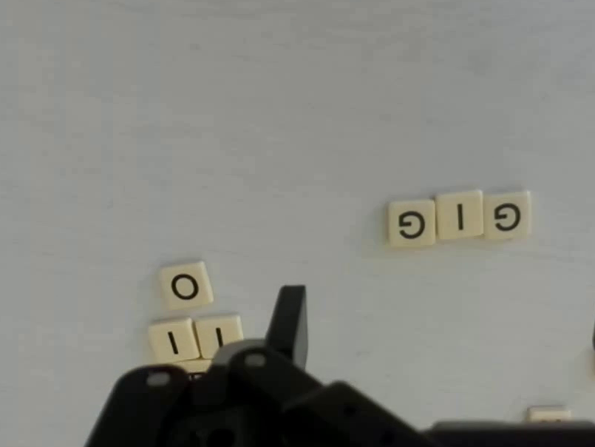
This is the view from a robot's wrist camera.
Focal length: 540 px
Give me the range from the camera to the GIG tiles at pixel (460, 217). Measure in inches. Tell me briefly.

8.4 inches.

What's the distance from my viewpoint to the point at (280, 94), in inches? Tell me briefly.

Roughly 7.9 inches.

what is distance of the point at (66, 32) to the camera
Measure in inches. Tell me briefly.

Roughly 7.8 inches from the viewpoint.

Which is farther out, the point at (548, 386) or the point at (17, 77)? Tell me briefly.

I'd go with the point at (548, 386).

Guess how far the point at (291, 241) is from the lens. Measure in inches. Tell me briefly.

About 8.6 inches.

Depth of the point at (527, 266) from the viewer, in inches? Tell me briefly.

Approximately 8.6 inches.

